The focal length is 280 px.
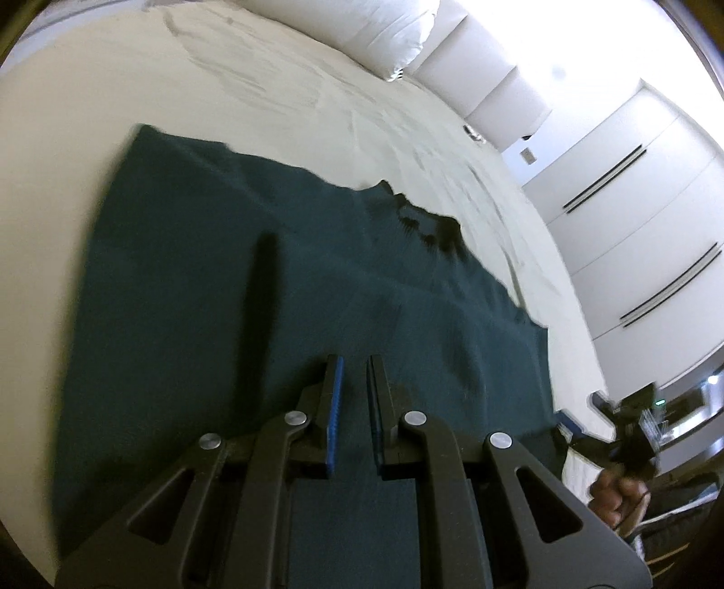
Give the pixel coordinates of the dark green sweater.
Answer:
(280,316)

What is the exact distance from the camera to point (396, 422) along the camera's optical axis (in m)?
0.077

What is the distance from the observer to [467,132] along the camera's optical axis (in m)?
1.107

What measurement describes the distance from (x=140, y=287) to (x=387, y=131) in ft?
1.565

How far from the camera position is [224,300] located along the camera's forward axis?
10.7 cm

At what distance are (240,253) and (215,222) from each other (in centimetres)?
1.9

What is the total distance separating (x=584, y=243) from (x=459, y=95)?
125.6 cm

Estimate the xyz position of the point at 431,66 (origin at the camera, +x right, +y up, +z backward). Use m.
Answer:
(0.408, 1.239, -1.098)

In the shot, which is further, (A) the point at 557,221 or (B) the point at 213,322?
(A) the point at 557,221

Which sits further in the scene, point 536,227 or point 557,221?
point 557,221

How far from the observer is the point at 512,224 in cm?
65.4

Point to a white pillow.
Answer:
(362,31)

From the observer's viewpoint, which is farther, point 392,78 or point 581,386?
point 392,78

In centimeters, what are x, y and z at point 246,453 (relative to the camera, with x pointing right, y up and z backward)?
(-3.0, -4.2, -6.4)

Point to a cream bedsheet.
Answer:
(91, 113)

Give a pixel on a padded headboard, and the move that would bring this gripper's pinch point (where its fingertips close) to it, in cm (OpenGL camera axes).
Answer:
[479,77], offset (71.5, 129.1, -99.8)

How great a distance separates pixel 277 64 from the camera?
34.9cm

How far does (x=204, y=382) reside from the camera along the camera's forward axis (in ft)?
0.294

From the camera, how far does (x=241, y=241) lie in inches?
4.74

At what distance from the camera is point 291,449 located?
2.64 inches

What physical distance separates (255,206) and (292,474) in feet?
0.391
